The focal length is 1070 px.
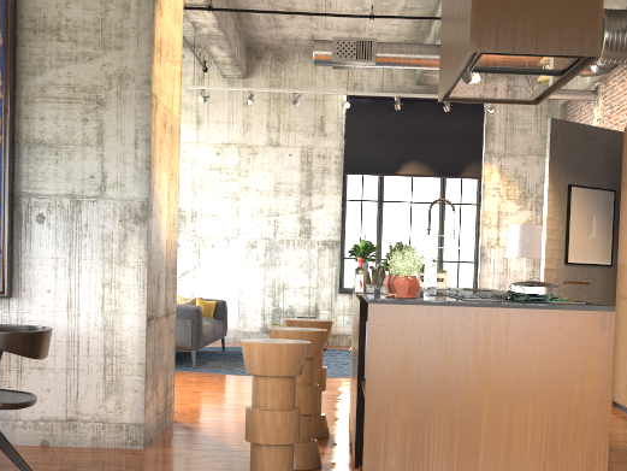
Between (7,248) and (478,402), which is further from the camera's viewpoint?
(7,248)

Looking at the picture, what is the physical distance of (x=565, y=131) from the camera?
11.9m

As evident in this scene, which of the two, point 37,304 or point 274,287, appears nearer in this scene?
point 37,304

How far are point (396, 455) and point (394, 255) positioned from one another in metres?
1.19

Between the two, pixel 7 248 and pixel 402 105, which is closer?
pixel 7 248

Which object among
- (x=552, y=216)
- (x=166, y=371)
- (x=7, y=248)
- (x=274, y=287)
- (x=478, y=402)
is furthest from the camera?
(x=274, y=287)

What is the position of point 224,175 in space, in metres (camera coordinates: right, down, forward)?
(-1.58, -1.05, 19.20)

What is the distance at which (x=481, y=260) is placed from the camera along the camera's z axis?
751 inches

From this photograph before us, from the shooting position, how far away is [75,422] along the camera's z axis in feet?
26.1

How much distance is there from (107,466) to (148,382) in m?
1.01

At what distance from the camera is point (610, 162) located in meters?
12.5

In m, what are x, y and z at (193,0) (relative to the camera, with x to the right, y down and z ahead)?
(-1.49, -2.91, 13.70)

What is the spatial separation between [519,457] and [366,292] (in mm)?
1728

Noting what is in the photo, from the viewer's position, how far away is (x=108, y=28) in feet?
26.4

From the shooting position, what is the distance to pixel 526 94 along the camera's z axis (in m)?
6.73

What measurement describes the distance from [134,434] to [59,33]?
3.00 metres

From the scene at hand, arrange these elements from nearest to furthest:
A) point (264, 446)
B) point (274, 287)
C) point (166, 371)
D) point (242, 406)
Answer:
point (264, 446) < point (166, 371) < point (242, 406) < point (274, 287)

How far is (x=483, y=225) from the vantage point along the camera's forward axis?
19087 mm

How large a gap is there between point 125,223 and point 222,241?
11188 millimetres

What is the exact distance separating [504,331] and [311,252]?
13.9 m

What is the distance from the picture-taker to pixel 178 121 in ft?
30.9

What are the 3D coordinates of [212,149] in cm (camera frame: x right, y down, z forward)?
(-179, -150, 1923)

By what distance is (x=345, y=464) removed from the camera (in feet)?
24.7
